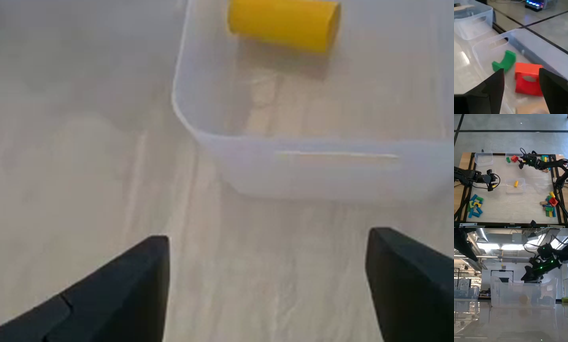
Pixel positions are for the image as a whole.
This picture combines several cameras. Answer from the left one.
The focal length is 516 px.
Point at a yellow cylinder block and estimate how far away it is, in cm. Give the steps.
Pixel: (283, 18)
Edges: (228, 8), (335, 29)
Size in the image = √((335 - 228)² + (29 - 8)²) = 109 px
Physical size ≈ 6.3 cm
Distance from the camera = focal length × physical size / size in the image = 516 × 6.3 / 109 = 29.8 cm
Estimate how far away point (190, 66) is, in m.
0.289
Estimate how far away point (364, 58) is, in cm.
30.4
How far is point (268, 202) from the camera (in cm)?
27.7
